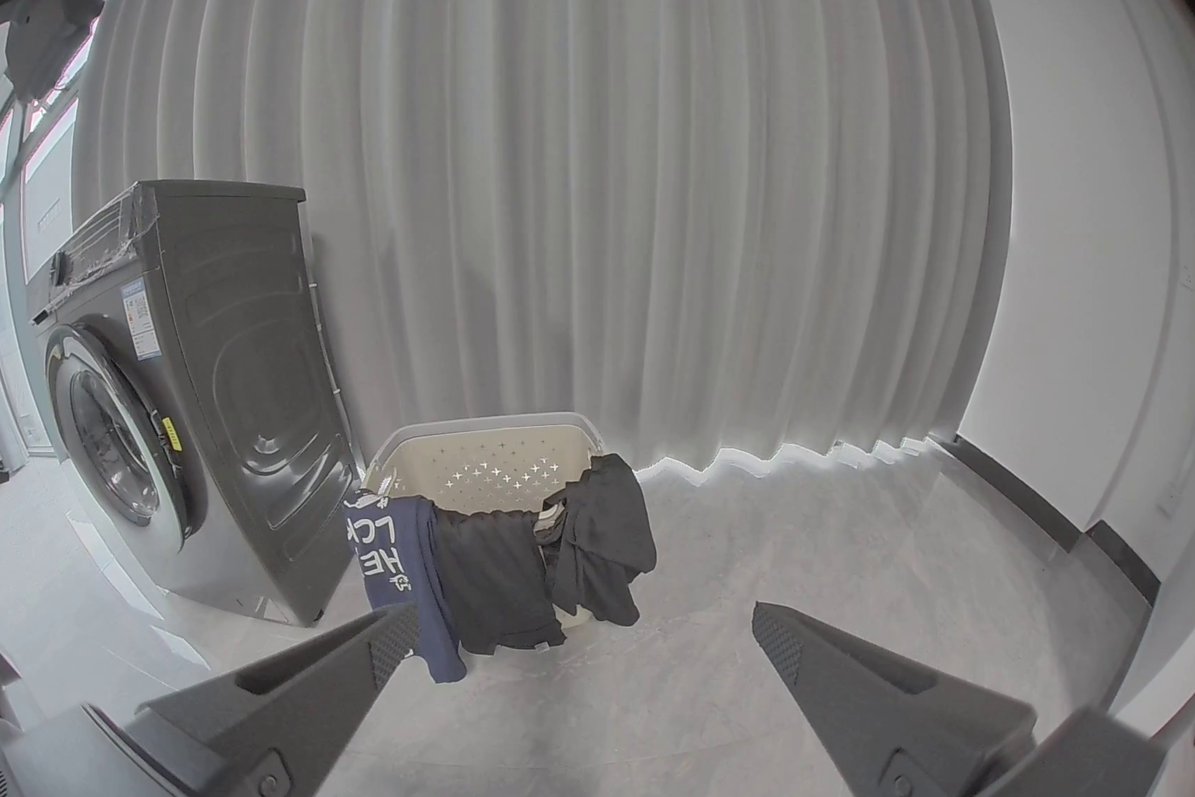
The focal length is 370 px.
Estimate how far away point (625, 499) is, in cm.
49.6
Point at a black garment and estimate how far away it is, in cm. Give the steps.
Pixel: (606, 545)
Opposite edges: (543, 549), (652, 536)
Size in the image = √((652 - 543)² + (549 - 536)²) = 110 px
True size ≈ 15.7 cm
Distance = focal length · true size / size in the image = 370 · 15.7 / 110 = 52.8 cm
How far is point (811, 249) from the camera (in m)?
0.821
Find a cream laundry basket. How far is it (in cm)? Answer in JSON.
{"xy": [489, 463], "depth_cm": 73.0}
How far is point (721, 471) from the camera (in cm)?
113.7
